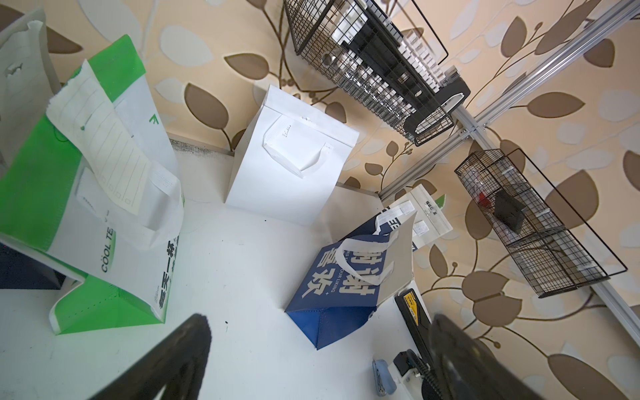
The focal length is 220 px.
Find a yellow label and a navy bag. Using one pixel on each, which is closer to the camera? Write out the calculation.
Yellow label: pixel (410, 299), depth ~ 67.8 cm
Navy bag: pixel (347, 284), depth ~ 40.8 cm
Comparison: 40.8 < 67.8
Closer: navy bag
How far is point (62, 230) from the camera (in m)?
0.16
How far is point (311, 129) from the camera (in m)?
0.48
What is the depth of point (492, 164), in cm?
69.8
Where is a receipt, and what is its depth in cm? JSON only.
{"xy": [81, 111], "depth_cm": 17.8}
